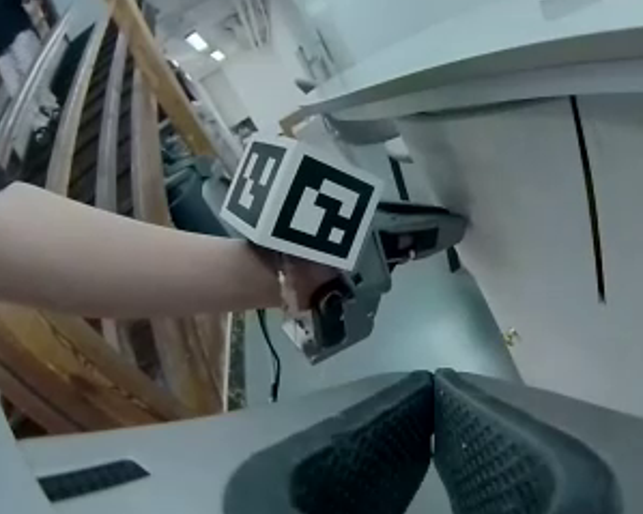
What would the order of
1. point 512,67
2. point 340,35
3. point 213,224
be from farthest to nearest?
point 340,35 → point 213,224 → point 512,67

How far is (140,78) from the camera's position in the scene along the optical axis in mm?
2087

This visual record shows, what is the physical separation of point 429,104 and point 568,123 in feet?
0.363

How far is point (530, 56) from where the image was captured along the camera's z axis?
0.072 metres

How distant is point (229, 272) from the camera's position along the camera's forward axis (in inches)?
9.39

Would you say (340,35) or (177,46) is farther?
(177,46)

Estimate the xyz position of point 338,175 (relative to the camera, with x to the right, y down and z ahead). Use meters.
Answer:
(0.009, -0.048, 0.190)

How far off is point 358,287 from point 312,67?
4074mm

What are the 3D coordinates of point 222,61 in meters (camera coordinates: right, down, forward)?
(-1.536, -2.640, 4.250)

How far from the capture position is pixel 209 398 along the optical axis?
1.156m

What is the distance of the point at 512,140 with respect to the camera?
0.189 m

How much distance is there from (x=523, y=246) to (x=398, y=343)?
34.12 inches

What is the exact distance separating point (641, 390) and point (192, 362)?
1.281m

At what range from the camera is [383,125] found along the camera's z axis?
0.860 meters

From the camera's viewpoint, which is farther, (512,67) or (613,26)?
(512,67)

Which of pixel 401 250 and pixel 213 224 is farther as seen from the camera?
pixel 213 224

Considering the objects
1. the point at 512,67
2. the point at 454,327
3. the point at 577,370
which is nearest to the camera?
the point at 512,67

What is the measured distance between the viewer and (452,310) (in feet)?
3.340

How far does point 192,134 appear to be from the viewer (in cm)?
238.6

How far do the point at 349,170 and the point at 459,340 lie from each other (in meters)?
0.889

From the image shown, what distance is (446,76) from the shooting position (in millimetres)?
106

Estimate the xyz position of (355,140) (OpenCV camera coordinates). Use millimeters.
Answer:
(95, -360, 981)

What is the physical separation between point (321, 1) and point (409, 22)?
1498 mm
